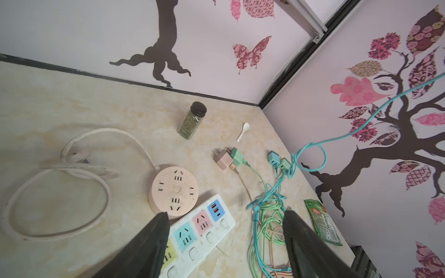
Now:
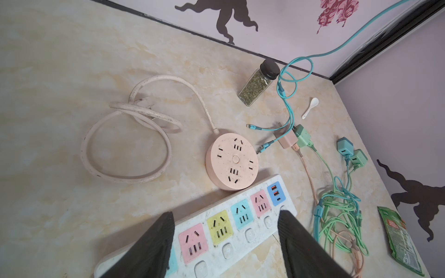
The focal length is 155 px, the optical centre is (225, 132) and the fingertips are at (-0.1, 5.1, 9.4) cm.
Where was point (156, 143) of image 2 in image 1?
[94, 191]
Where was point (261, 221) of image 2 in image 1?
[203, 238]
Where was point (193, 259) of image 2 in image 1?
out of view
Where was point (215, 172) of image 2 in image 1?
[157, 206]
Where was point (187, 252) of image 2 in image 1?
out of view
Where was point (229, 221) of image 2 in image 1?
[172, 246]
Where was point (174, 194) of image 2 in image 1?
[116, 237]
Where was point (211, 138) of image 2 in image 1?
[152, 174]
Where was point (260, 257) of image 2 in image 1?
[208, 272]
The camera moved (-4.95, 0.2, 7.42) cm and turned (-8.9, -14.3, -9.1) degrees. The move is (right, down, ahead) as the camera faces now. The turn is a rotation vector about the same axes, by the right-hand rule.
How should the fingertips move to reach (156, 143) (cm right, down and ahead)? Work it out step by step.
Match in image 1: (94, 191)
Lens distortion: small
Corrected for the turn = (94, 191) rotated by (8.9, 14.3, 9.1) degrees = (148, 144)
Parallax in x = 148 − 156 = -8 px, too small to triangulate
Estimated depth ≈ 26.8 cm
Right of the camera = (x − centre x) × depth / focal length = (156 − 225) × 26.8 / 155 = -11.9 cm
Down from the camera = (y − centre y) × depth / focal length = (143 − 132) × 26.8 / 155 = 1.9 cm
From the fingertips = (right, down, depth) − fingertips = (-11.9, 1.9, 26.8) − (-0.1, 5.1, 9.4) = (-11.8, -3.2, 17.4) cm
Would the fingertips close on that exact spot? no
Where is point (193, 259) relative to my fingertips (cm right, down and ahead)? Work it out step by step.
Match in image 1: out of view, so can't triangulate
Estimated depth ≈ 19.9 cm
Right of the camera ≈ -4.1 cm
Down from the camera ≈ 15.3 cm
From the fingertips = (right, down, depth) − fingertips = (-4.1, 15.3, 19.9) − (-0.1, 5.1, 9.4) = (-4.0, 10.2, 10.5) cm
Would the fingertips close on that exact spot? no
